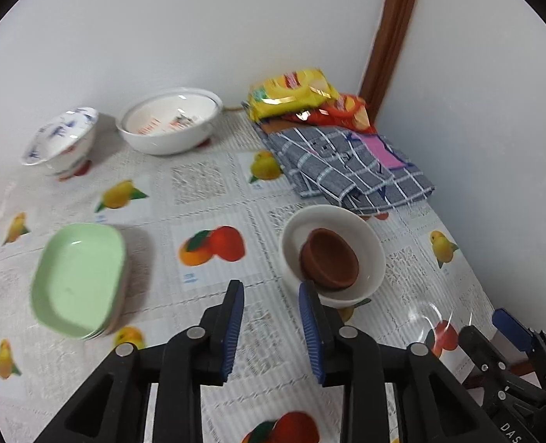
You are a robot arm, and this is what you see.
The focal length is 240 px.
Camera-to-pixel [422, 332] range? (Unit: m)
About 0.253 m from the camera.
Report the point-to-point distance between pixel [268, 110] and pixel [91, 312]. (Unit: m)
Estimated: 0.449 m.
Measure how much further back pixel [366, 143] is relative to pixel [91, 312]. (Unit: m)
Around 0.219 m, I think.
